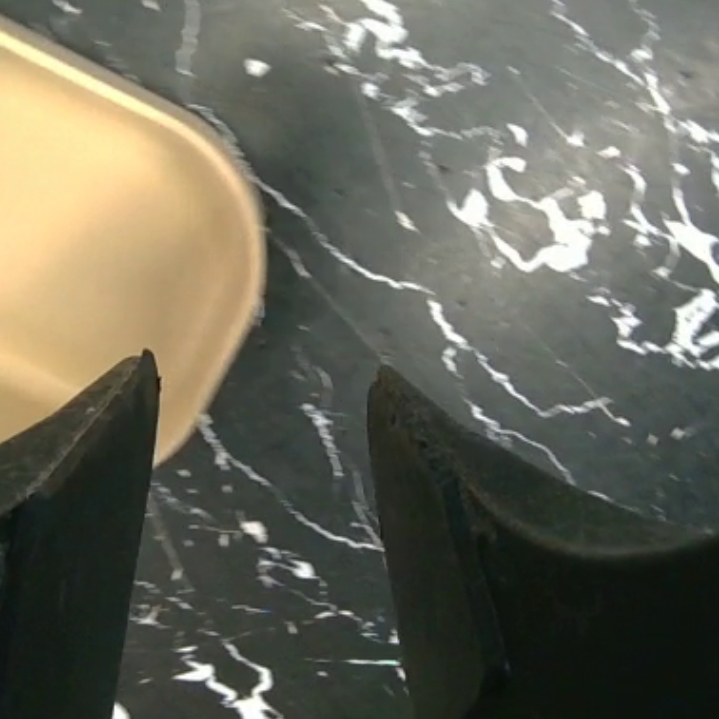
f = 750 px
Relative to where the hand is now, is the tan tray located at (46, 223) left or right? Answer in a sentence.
Compared with the jaws, the tan tray is off to the left.

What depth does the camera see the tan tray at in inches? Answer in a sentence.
From the viewpoint of this photo, the tan tray is 8.6 inches away.

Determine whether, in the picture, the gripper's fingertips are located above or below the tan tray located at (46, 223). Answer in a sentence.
In the picture, the gripper's fingertips are below the tan tray located at (46, 223).

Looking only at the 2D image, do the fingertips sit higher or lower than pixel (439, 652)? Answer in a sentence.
The fingertips are higher in the 2D image.

